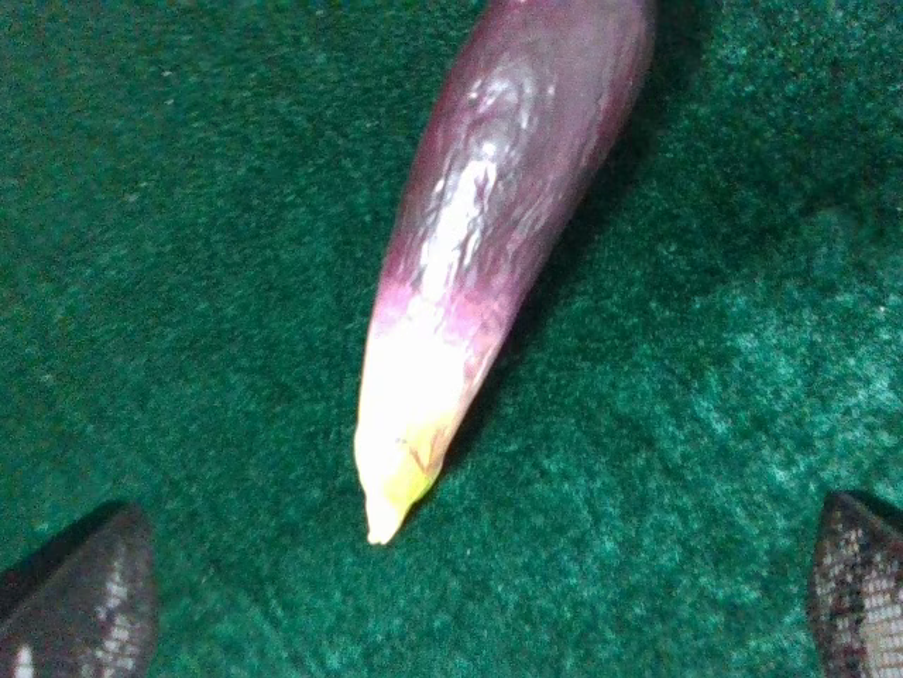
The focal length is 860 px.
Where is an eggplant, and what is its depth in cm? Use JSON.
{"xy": [543, 81], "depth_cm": 20.2}
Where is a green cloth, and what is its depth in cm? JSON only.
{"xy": [697, 377], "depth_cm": 25.0}
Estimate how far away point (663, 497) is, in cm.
25.9
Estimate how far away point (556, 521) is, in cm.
26.5
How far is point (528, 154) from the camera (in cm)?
20.5
